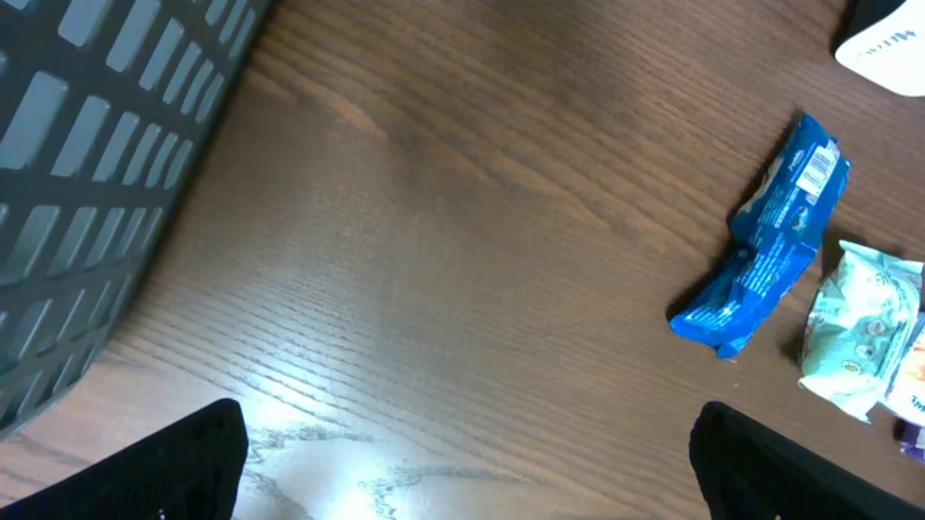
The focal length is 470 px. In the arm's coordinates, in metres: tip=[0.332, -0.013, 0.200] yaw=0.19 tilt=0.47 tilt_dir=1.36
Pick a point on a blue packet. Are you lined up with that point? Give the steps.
Blue packet: pixel (782, 218)
Spot straight below the gripper: (400, 304)
Offset right in the image: about 0.240 m
Offset up in the image: about 0.057 m
Image right, in the arm's axes = (cos(yaw), sin(yaw)) = (cos(0.19), sin(0.19)) = (0.982, 0.189)
Image up, in the arm's axes = (-sin(yaw), cos(yaw)) = (-0.189, 0.982)
Move = offset right * image right + offset up * image up = 0.240 * (0.982, 0.189) + 0.057 * (-0.189, 0.982) = (0.225, 0.101) m
Goal = tip + move = (0.332, -0.013) + (0.225, 0.101) = (0.557, 0.088) m
Distance to move = sqrt(0.225^2 + 0.101^2) = 0.247 m
Lined up (within 0.02 m)? 0.247 >= 0.02, so no
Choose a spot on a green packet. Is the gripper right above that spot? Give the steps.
Green packet: pixel (865, 308)
Spot straight below the gripper: (400, 304)
Offset right in the image: about 0.318 m
Offset up in the image: about -0.003 m
Image right, in the arm's axes = (cos(yaw), sin(yaw)) = (cos(0.19), sin(0.19)) = (0.982, 0.189)
Image up, in the arm's axes = (-sin(yaw), cos(yaw)) = (-0.189, 0.982)
Move = offset right * image right + offset up * image up = 0.318 * (0.982, 0.189) + (-0.003) * (-0.189, 0.982) = (0.313, 0.057) m
Goal = tip + move = (0.332, -0.013) + (0.313, 0.057) = (0.645, 0.044) m
Distance to move = sqrt(0.313^2 + 0.057^2) = 0.318 m
Lined up (within 0.02 m)? 0.318 >= 0.02, so no
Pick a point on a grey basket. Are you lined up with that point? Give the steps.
Grey basket: pixel (120, 67)
Spot straight below the gripper: (400, 304)
Offset right in the image: about -0.106 m
Offset up in the image: about 0.099 m
Image right, in the arm's axes = (cos(yaw), sin(yaw)) = (cos(0.19), sin(0.19)) = (0.982, 0.189)
Image up, in the arm's axes = (-sin(yaw), cos(yaw)) = (-0.189, 0.982)
Move = offset right * image right + offset up * image up = -0.106 * (0.982, 0.189) + 0.099 * (-0.189, 0.982) = (-0.123, 0.077) m
Goal = tip + move = (0.332, -0.013) + (-0.123, 0.077) = (0.209, 0.064) m
Distance to move = sqrt((-0.123)^2 + 0.077^2) = 0.145 m
Lined up (within 0.02 m)? 0.145 >= 0.02, so no
